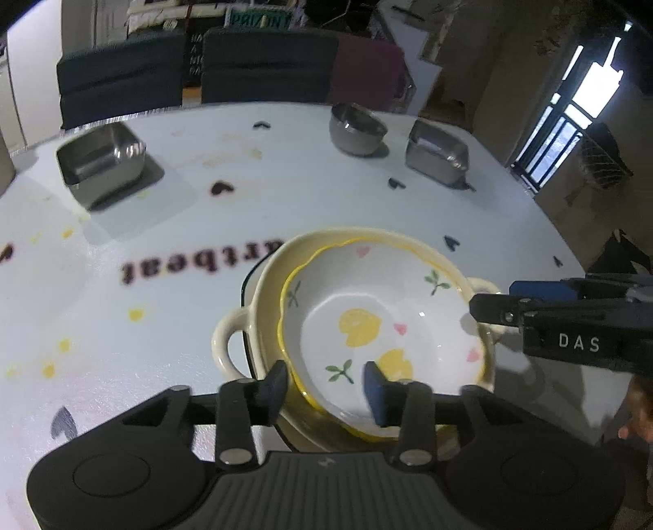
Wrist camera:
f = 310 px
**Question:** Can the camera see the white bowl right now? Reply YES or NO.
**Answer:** YES

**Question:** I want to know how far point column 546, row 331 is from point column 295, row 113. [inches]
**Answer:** Roughly 20.2 inches in a straight line.

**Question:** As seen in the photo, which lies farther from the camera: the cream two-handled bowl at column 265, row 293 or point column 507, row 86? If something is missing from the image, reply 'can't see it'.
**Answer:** point column 507, row 86

